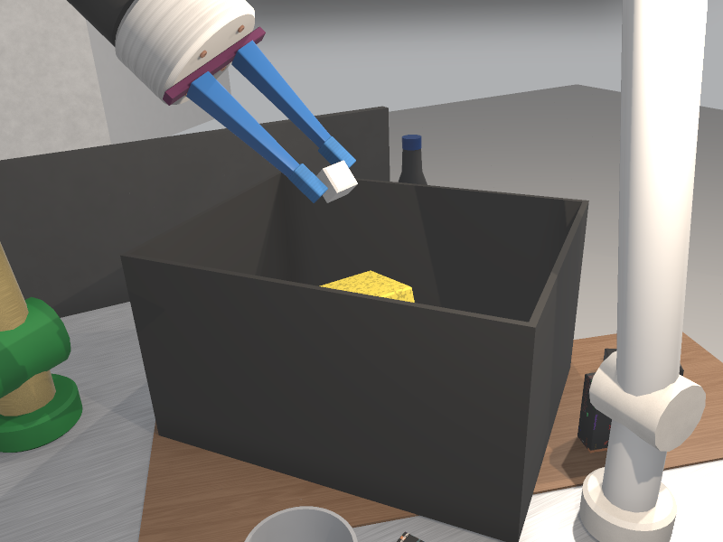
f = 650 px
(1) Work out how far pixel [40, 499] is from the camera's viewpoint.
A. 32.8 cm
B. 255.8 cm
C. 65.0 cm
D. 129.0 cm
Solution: C. 65.0 cm
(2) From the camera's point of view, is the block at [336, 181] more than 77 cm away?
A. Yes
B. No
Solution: B. No
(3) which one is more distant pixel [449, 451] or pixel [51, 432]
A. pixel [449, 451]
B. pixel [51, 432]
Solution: B. pixel [51, 432]
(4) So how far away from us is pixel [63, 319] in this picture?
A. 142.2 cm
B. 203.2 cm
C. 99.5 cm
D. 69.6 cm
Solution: C. 99.5 cm
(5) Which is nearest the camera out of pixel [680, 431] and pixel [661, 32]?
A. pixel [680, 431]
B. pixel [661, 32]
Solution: B. pixel [661, 32]
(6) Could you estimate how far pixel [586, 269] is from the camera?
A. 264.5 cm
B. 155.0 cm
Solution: A. 264.5 cm
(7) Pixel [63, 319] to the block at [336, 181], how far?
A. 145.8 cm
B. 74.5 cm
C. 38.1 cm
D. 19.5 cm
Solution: B. 74.5 cm
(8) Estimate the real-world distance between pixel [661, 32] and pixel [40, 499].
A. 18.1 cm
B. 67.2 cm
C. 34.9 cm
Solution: B. 67.2 cm
